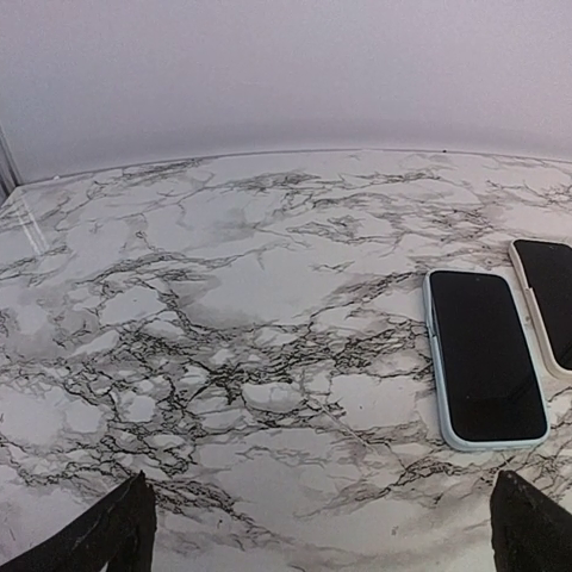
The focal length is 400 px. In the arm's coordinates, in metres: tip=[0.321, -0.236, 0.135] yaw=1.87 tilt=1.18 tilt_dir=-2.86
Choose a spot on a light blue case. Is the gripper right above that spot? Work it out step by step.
Light blue case: at (455, 441)
Where the gripper would land: (317, 553)
Error right in the image ≈ 0.083 m
Error up in the image ≈ 0.061 m
Image right, in the arm's axes = (cos(yaw), sin(yaw)) = (cos(1.87), sin(1.87)) = (-0.295, 0.956)
Image up, in the arm's axes = (-sin(yaw), cos(yaw)) = (-0.956, -0.295)
Move = error right × image right + error up × image up = 0.083 × (-0.295, 0.956) + 0.061 × (-0.956, -0.295) = (-0.083, 0.061) m
New position = tip + move = (0.321, -0.236) + (-0.083, 0.061) = (0.238, -0.175) m
Length of the move = √((-0.083)² + 0.061²) = 0.103 m
Lined up (within 0.02 m)? 0.103 ≥ 0.02, so no
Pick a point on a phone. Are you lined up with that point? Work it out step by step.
Phone: at (492, 408)
Where the gripper would land: (317, 553)
Error right in the image ≈ 0.113 m
Error up in the image ≈ 0.082 m
Image right, in the arm's axes = (cos(yaw), sin(yaw)) = (cos(1.87), sin(1.87)) = (-0.295, 0.956)
Image up, in the arm's axes = (-sin(yaw), cos(yaw)) = (-0.956, -0.295)
Move = error right × image right + error up × image up = 0.113 × (-0.295, 0.956) + 0.082 × (-0.956, -0.295) = (-0.112, 0.084) m
New position = tip + move = (0.321, -0.236) + (-0.112, 0.084) = (0.209, -0.152) m
Length of the move = √((-0.112)² + 0.084²) = 0.140 m
Lined up (within 0.02 m)? 0.140 ≥ 0.02, so no
